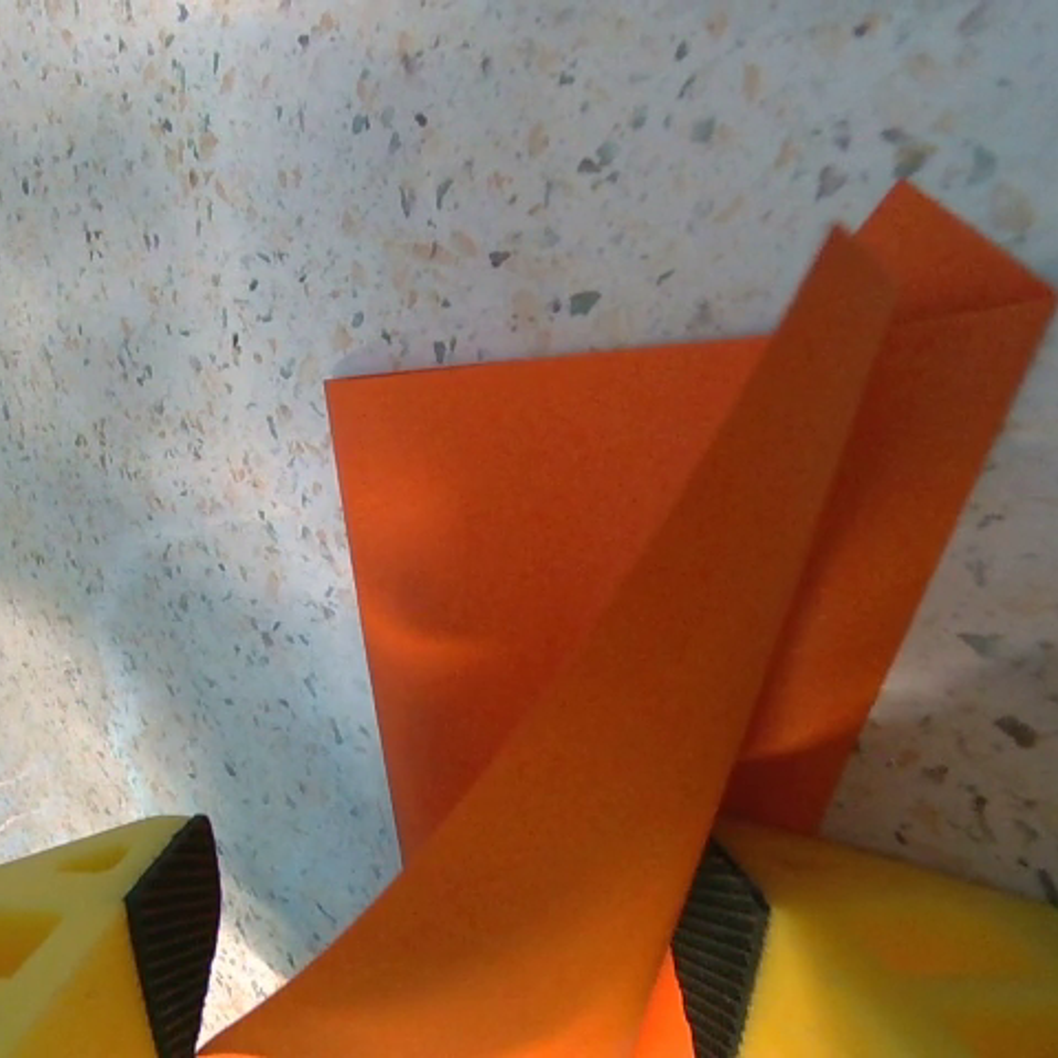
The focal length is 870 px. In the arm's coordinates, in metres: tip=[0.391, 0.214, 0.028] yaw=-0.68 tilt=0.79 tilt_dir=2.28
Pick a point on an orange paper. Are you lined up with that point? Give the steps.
Orange paper: at (649, 662)
Where the gripper would land if lowered straight down: (443, 858)
Error right in the image ≈ 0.021 m
Error up in the image ≈ 0.028 m
Image right, in the arm's axes = (cos(yaw), sin(yaw)) = (cos(-0.68), sin(-0.68)) = (0.778, -0.629)
Image up, in the arm's axes = (-sin(yaw), cos(yaw)) = (0.629, 0.778)
Move = error right · image right + error up · image up = 0.021 · (0.778, -0.629) + 0.028 · (0.629, 0.778) = (0.034, 0.009) m
Goal = tip + move = (0.391, 0.214) + (0.034, 0.009) = (0.425, 0.223) m
Distance to move = √(0.034² + 0.009²) = 0.035 m
Lined up (within 0.02 m)? 0.035 ≥ 0.02, so no
